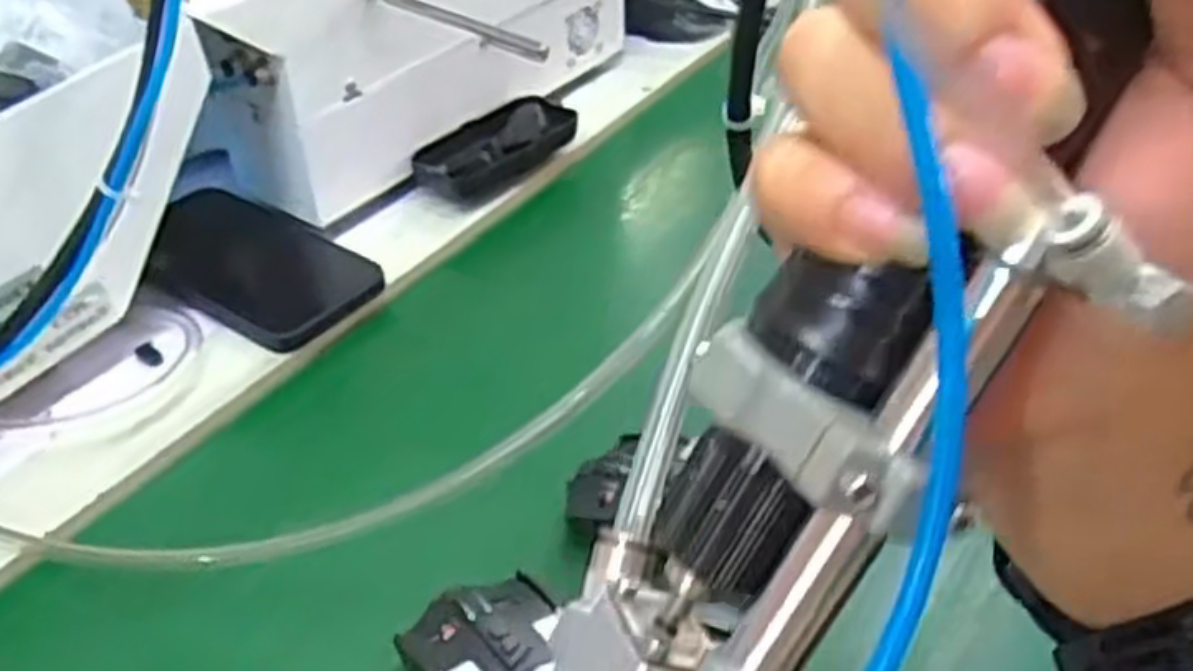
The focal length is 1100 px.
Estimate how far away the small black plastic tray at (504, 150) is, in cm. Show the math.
Edge pixels: (424, 186), (567, 108)
Physical size across the view ≈ 10.4 cm
Size in pixels = sqrt((567 - 424)^2 + (186 - 108)^2) = 163 px
Depth = focal length * physical size / size in pixels = 1100 * 10.4 / 163 = 70.2 cm
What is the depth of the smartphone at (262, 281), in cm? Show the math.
Edge pixels: (170, 204), (361, 307)
Physical size across the view ≈ 12.3 cm
Size in pixels = sqrt((361 - 170)^2 + (307 - 204)^2) = 217 px
Depth = focal length * physical size / size in pixels = 1100 * 12.3 / 217 = 62.4 cm
